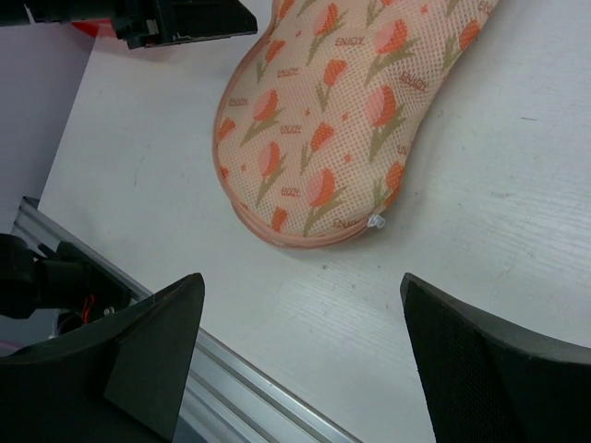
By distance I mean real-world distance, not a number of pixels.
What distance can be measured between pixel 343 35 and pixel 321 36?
0.76 inches

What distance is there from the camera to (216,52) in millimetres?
455

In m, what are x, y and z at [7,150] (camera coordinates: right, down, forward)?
(-0.516, -0.134, 0.627)

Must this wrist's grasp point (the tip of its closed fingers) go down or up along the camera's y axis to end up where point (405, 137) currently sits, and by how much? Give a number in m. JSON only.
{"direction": "up", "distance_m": 0.084}

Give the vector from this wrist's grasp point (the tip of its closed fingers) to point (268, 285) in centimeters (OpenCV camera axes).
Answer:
(-3.2, 3.9, 20.5)

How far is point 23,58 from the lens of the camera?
23.65 inches

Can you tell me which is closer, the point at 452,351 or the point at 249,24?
the point at 452,351

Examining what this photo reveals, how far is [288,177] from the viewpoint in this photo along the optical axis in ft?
0.981

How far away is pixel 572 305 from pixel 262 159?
9.75 inches

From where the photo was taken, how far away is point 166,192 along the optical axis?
1.510 ft

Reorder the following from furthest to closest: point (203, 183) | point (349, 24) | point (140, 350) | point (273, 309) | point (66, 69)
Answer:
point (66, 69)
point (203, 183)
point (273, 309)
point (349, 24)
point (140, 350)

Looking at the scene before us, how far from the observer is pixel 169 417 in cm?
11.0

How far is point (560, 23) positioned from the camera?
0.260m

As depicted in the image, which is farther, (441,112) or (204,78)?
(204,78)

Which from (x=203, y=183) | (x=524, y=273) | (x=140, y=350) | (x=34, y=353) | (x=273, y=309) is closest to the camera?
(x=34, y=353)

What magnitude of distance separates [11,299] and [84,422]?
0.440 m

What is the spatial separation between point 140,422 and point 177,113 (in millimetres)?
449

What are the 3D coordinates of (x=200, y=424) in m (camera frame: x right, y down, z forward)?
(-0.104, 0.200, 0.366)

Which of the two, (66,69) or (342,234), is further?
(66,69)

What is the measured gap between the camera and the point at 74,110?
634 mm

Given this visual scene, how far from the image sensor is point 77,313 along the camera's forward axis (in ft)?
1.622

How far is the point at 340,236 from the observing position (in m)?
0.280

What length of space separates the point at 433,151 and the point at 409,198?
0.042 meters

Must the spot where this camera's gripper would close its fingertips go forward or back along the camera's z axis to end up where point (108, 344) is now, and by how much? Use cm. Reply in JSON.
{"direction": "back", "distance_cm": 7.3}

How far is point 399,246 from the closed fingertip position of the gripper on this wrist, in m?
0.162

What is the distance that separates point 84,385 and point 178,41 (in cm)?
25.6

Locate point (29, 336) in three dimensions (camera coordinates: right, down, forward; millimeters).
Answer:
(-471, 188, 617)
